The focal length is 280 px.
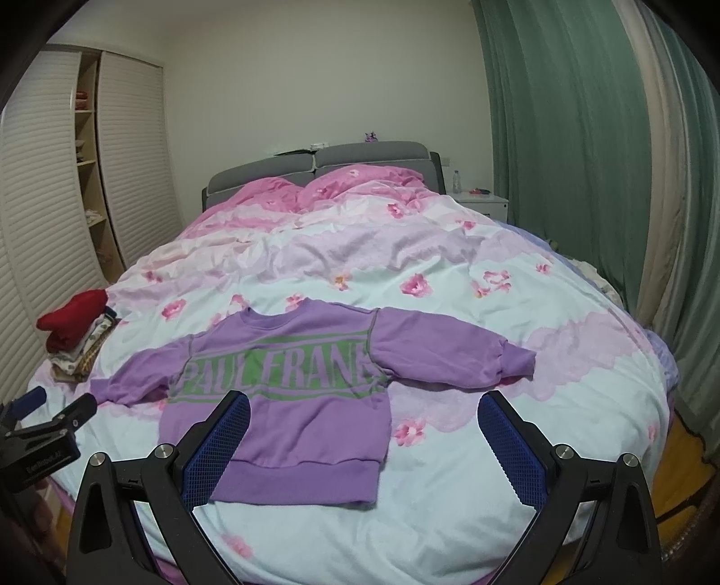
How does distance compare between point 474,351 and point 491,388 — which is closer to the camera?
point 491,388

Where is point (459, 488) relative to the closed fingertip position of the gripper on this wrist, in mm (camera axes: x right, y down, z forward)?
(99, 150, 104)

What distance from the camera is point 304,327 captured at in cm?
48.8

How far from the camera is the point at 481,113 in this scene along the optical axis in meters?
1.821

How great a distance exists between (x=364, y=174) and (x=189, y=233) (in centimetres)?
91.2

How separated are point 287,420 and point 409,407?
0.169m

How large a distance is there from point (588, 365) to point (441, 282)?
345 mm

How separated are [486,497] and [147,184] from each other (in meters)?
2.631

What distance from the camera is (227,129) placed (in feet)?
5.985

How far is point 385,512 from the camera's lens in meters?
0.232

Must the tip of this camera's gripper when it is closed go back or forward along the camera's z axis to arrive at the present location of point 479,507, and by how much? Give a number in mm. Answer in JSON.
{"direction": "forward", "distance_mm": 76}

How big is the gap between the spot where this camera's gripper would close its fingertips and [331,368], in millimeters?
310

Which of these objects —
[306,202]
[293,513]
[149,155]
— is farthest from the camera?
[149,155]

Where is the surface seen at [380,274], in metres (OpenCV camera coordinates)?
(0.037, -0.077, 0.607)

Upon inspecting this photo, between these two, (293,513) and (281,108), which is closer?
(293,513)

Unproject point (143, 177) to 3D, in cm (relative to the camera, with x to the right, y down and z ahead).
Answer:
(-176.8, -106.7, 151.0)

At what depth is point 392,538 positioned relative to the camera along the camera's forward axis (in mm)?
202

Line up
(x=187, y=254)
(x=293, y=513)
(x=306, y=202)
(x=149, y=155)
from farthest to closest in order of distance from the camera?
1. (x=149, y=155)
2. (x=306, y=202)
3. (x=187, y=254)
4. (x=293, y=513)

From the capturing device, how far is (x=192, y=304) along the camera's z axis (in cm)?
57.0

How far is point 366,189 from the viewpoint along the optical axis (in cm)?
110.7

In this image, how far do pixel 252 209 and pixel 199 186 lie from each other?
1472mm

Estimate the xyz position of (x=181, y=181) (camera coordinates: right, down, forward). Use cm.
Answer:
(-169.8, -120.2, 198.2)

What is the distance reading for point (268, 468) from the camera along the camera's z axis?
0.283 metres

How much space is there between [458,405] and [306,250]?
47.9 centimetres

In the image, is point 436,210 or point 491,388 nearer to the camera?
point 491,388

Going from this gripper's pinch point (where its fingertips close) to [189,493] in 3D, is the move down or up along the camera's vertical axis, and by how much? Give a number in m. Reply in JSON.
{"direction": "down", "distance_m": 0.018}

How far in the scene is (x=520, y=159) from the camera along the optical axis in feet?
5.341
